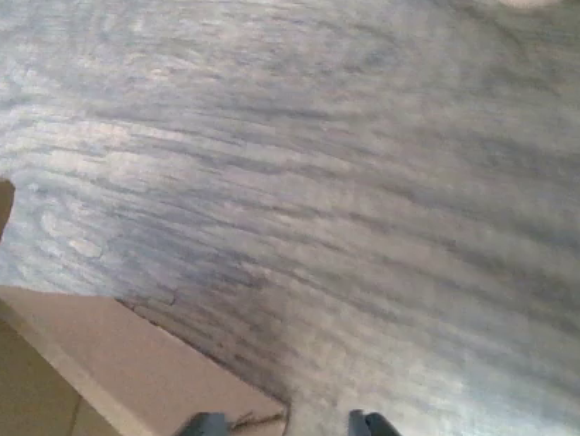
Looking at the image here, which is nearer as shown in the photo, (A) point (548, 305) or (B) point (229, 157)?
(A) point (548, 305)

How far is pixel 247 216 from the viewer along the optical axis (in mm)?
182

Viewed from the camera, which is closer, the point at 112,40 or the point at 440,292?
the point at 440,292

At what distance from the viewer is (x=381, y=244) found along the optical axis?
15.4cm

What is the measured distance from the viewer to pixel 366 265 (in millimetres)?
156

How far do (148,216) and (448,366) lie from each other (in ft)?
0.398

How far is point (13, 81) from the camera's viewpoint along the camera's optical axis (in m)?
0.273

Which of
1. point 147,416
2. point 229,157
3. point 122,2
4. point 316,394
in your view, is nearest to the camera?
point 147,416

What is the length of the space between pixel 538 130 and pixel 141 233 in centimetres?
14.0

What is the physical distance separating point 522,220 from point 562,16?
5.1 centimetres

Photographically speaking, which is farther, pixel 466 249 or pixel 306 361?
pixel 306 361

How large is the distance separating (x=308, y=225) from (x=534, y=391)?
3.00 inches

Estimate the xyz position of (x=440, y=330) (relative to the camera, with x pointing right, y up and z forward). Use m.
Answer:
(0.039, -0.029, 0.142)

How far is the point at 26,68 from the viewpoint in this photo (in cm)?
26.7

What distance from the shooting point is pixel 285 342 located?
16.7cm

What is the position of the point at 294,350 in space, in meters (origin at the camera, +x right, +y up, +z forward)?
(0.001, -0.040, 0.165)

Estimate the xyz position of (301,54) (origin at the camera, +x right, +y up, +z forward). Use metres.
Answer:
(0.004, 0.052, 0.178)

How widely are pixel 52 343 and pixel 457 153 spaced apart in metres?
0.121

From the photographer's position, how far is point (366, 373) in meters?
0.152

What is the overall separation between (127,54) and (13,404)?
141mm

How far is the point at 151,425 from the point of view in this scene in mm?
122

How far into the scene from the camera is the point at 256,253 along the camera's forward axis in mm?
178

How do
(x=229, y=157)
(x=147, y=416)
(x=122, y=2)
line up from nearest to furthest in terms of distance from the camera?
1. (x=147, y=416)
2. (x=229, y=157)
3. (x=122, y=2)
